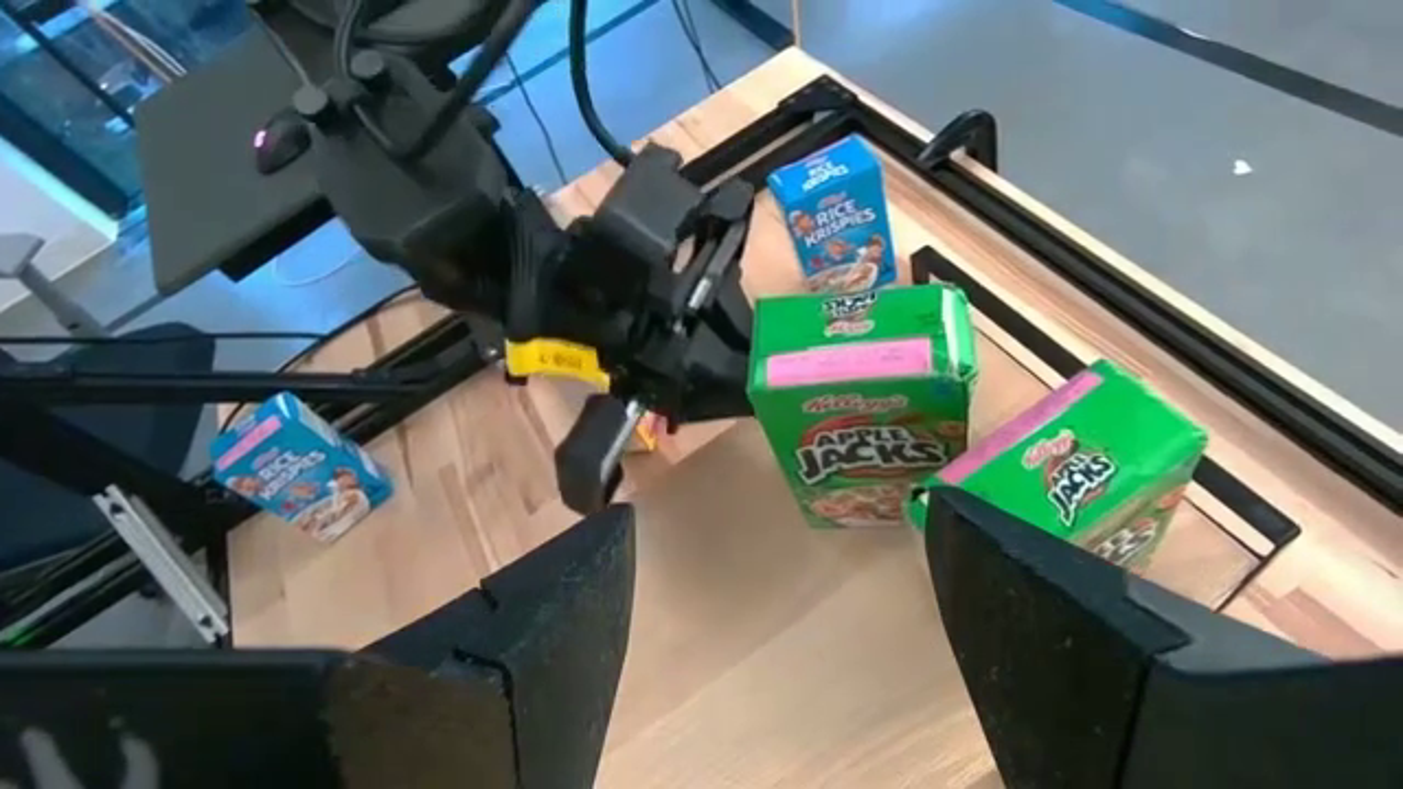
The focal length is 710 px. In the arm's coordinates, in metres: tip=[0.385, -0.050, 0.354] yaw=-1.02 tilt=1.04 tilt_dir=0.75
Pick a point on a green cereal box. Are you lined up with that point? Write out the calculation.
Green cereal box: at (860, 358)
Going straight down, the gripper lands at: (920, 766)
Error right in the image ≈ 0.009 m (measured parallel to the ground, though from here the point appears left of the landing spot)
Error up in the image ≈ 0.100 m
Image right, in the arm's axes = (cos(yaw), sin(yaw)) = (cos(-1.02), sin(-1.02)) = (0.523, -0.852)
Image up, in the arm's axes = (-sin(yaw), cos(yaw)) = (0.852, 0.523)
Move = error right × image right + error up × image up = 0.009 × (0.523, -0.852) + 0.100 × (0.852, 0.523) = (0.090, 0.045) m
Target = tip + move = (0.385, -0.050) + (0.090, 0.045) = (0.475, -0.005) m
Distance to move = √(0.090² + 0.045²) = 0.101 m
Lined up (within 0.02 m)? 0.101 ≥ 0.02, so no
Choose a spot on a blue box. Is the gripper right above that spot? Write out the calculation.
Blue box: at (825, 187)
Going straight down, the gripper lands at: (920, 766)
Error right in the image ≈ -0.007 m
Error up in the image ≈ 0.375 m
Image right, in the arm's axes = (cos(yaw), sin(yaw)) = (cos(-1.02), sin(-1.02)) = (0.523, -0.852)
Image up, in the arm's axes = (-sin(yaw), cos(yaw)) = (0.852, 0.523)
Move = error right × image right + error up × image up = -0.007 × (0.523, -0.852) + 0.375 × (0.852, 0.523) = (0.316, 0.202) m
Target = tip + move = (0.385, -0.050) + (0.316, 0.202) = (0.701, 0.152) m
Distance to move = √(0.316² + 0.202²) = 0.375 m
Lined up (within 0.02 m)? 0.375 ≥ 0.02, so no
